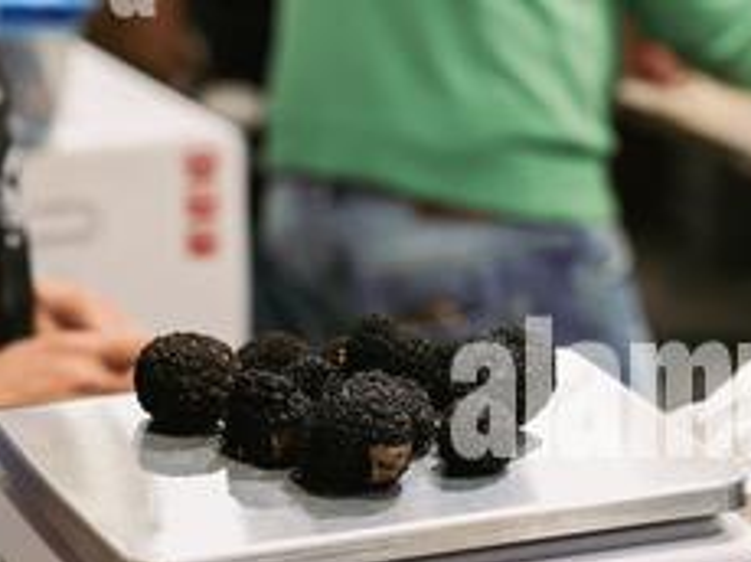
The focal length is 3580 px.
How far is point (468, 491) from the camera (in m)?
1.55
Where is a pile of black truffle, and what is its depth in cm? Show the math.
Pixel: (344, 403)
Edges: (138, 396), (540, 406)
Span in the image = √((540 - 138)² + (406 - 396)²) = 402 px
True span ≈ 17.7 cm
Depth = focal length × true span / span in the image = 3580 × 17.7 / 402 = 157.6 cm
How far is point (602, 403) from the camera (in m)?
1.66
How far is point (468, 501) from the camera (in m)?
1.53
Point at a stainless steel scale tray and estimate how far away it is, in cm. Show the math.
Pixel: (288, 527)
Edges: (21, 495), (733, 508)
Span in the image = √((733 - 21)² + (508 - 495)²) = 712 px
True span ≈ 30.4 cm
Depth = focal length × true span / span in the image = 3580 × 30.4 / 712 = 152.9 cm
